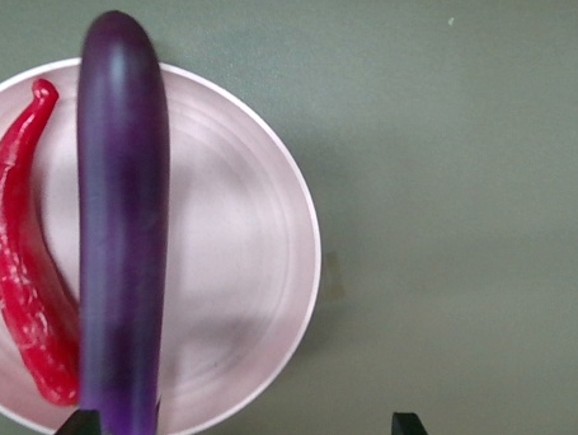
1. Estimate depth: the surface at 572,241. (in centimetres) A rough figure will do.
30 cm
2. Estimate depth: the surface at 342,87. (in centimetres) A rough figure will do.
27 cm
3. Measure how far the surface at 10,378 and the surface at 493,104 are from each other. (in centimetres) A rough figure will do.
30 cm
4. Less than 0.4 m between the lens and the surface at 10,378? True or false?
True
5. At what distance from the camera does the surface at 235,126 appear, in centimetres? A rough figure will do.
25 cm
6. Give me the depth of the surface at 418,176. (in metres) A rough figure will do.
0.28 m
